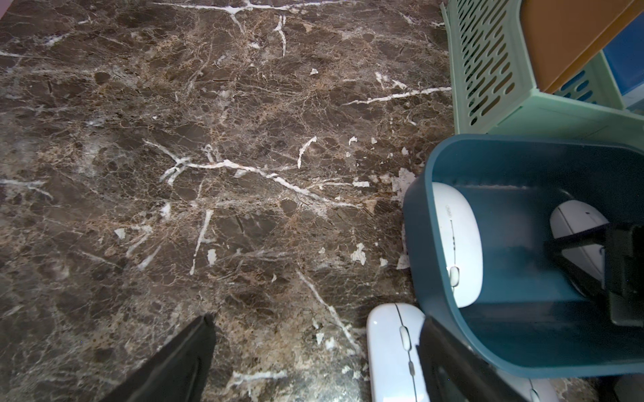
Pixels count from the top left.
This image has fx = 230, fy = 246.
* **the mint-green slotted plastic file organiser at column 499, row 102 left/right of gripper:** right
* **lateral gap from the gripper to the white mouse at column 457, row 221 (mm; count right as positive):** 125
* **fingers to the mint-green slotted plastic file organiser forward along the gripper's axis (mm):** 170
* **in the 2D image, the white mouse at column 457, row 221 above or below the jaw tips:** above
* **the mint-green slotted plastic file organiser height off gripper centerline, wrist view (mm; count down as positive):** -69
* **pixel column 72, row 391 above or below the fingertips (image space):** below
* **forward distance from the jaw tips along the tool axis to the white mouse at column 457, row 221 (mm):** 106
